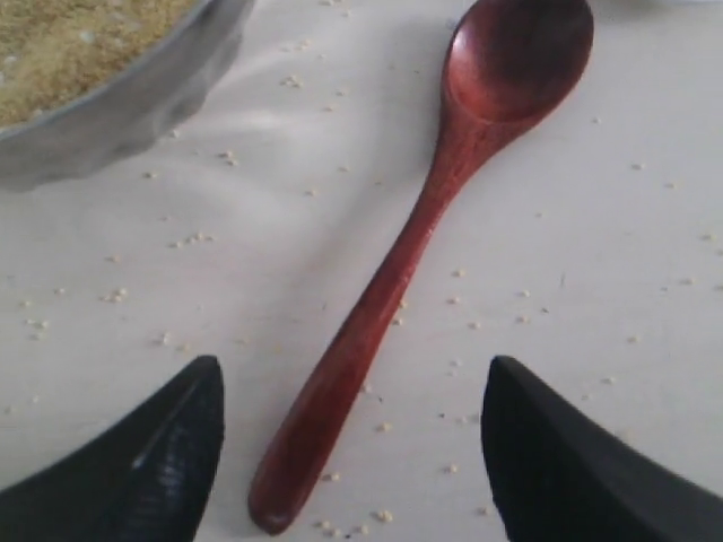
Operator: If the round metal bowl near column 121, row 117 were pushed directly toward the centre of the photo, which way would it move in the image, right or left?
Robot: right
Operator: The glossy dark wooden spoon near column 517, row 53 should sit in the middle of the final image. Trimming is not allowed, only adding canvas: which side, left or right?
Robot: right
